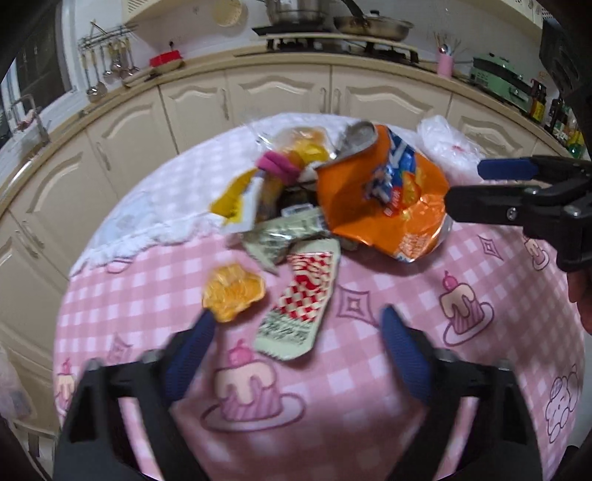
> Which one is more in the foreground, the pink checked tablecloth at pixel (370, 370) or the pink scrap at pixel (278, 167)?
Of the two, the pink checked tablecloth at pixel (370, 370) and the pink scrap at pixel (278, 167), the one nearest the camera is the pink checked tablecloth.
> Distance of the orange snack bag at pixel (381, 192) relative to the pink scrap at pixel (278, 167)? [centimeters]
A string stretched from the pink scrap at pixel (278, 167) to the orange snack bag at pixel (381, 192) would measure 7.2 cm.
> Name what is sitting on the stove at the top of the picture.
A pot and a pan
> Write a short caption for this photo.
Gripper over crumpled wrappers in a kitchen
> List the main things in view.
Wrappers, tablecloth, cabinets, stove, pot, pan, hanging utensils, gripper
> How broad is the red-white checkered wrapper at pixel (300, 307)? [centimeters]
The width of the red-white checkered wrapper at pixel (300, 307) is 2.5 cm.
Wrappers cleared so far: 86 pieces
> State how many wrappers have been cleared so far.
So far, 86 pieces have been cleared.
